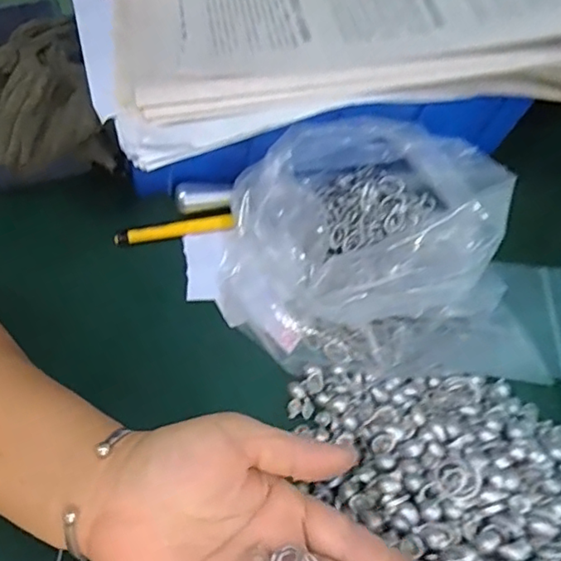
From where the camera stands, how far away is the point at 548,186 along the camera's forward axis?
1.738 ft

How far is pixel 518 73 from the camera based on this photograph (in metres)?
0.358

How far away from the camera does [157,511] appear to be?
22.7 centimetres

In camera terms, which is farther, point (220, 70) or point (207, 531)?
point (220, 70)

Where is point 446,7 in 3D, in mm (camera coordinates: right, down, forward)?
(91, -159, 362)

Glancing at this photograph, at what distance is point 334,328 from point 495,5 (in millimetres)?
207

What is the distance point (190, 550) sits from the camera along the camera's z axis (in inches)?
8.95

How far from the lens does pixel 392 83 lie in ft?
1.118

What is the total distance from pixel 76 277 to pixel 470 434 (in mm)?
256

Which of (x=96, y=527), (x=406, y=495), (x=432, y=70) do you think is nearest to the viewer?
(x=96, y=527)

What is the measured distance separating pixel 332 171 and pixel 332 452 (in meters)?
0.206

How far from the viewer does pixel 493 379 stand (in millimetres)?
377

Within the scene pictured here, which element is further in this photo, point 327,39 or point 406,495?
point 327,39

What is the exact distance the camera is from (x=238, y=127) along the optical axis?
0.320m

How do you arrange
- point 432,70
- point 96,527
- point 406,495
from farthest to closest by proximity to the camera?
point 432,70, point 406,495, point 96,527

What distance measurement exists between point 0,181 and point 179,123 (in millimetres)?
152

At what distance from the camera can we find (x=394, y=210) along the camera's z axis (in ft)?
1.294

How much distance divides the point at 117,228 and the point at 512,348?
0.873 ft

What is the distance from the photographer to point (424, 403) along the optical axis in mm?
351

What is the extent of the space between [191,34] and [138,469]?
257mm

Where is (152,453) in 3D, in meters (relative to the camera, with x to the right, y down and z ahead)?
(-0.057, 0.076, 0.240)

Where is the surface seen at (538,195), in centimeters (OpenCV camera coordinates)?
(20.7, -7.1, 53.3)

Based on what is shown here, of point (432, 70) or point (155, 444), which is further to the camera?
point (432, 70)
